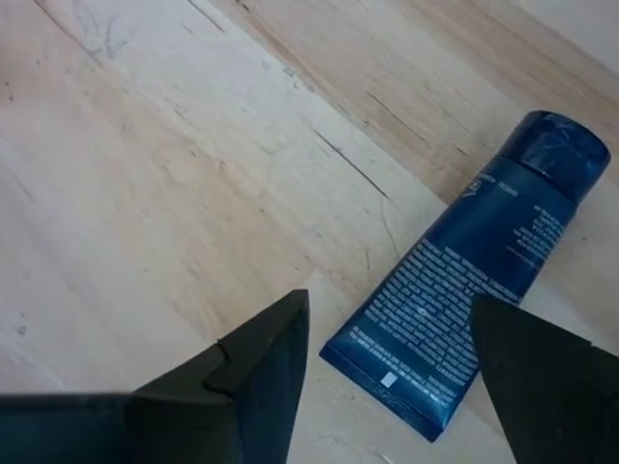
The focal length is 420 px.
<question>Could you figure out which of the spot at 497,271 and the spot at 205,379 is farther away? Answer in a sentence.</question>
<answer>Between the spot at 497,271 and the spot at 205,379, the object deeper in the scene is the spot at 497,271.</answer>
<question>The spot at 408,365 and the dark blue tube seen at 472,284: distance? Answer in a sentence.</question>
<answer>The real-world distance between the spot at 408,365 and the dark blue tube seen at 472,284 is approximately 1.4 inches.</answer>
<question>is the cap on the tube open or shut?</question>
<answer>the cap is shut.</answer>
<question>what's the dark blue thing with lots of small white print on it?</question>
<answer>a squeeze tube with a cap</answer>
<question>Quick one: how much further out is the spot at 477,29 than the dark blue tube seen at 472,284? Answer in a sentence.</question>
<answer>In this image, the spot at 477,29 is behind the dark blue tube seen at 472,284 by roughly 1.6 inches.</answer>
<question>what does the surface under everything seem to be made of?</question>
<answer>it looks like pale, worn wood.</answer>
